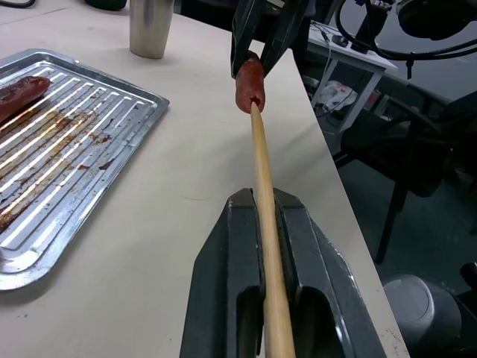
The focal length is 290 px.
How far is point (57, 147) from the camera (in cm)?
22.0
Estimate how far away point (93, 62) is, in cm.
34.4
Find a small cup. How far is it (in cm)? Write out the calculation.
Position in the image: (152, 27)
Edges: (130, 29), (169, 29)
Apparent span = 169 − 130 = 39 px
Real span ≈ 5.3 cm
Depth = focal length × real span / apparent span = 290 × 5.3 / 39 = 39.4 cm
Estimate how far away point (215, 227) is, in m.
0.074
